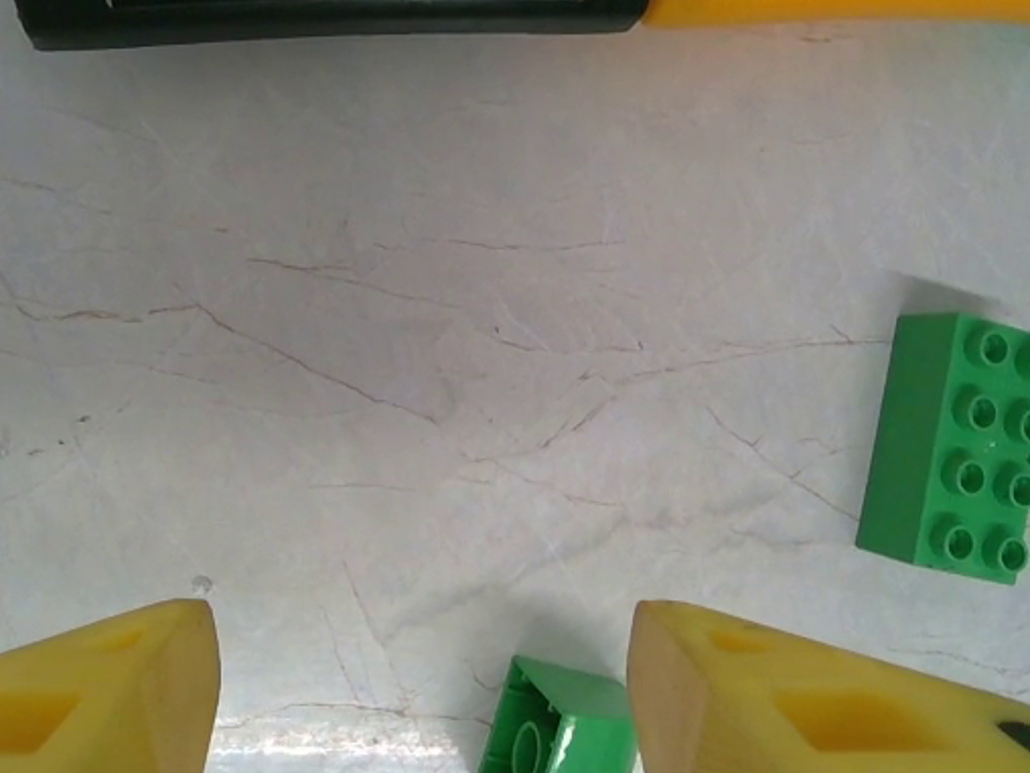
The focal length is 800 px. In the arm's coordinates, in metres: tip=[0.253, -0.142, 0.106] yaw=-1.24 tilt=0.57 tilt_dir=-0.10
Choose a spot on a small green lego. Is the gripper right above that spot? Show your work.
Small green lego: pixel (964, 427)
Going straight down, the gripper lands at: (320, 523)
Gap right in the image ≈ 0.153 m
Gap up in the image ≈ 0.019 m
Image right, in the arm's axes = (cos(yaw), sin(yaw)) = (cos(-1.24), sin(-1.24)) = (0.325, -0.946)
Image up, in the arm's axes = (-sin(yaw), cos(yaw)) = (0.946, 0.325)
Move = gap right × image right + gap up × image up = 0.153 × (0.325, -0.946) + 0.019 × (0.946, 0.325) = (0.068, -0.139) m
New position = tip + move = (0.253, -0.142) + (0.068, -0.139) = (0.321, -0.281) m
Length of the move = √(0.068² + (-0.139)²) = 0.155 m
Lined up (within 0.02 m)? 0.155 ≥ 0.02, so no
